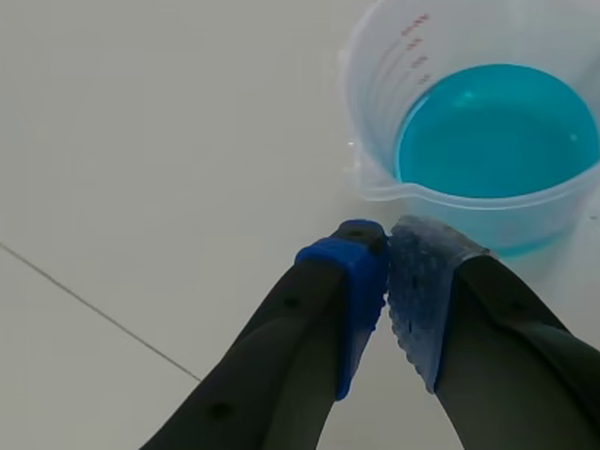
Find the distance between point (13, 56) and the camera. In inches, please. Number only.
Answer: 14.6
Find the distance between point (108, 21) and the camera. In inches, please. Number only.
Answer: 14.0
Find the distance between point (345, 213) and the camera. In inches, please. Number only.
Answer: 10.4
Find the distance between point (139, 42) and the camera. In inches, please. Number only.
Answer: 13.5
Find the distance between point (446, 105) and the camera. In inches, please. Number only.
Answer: 9.5
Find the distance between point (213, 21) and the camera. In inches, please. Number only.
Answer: 13.0
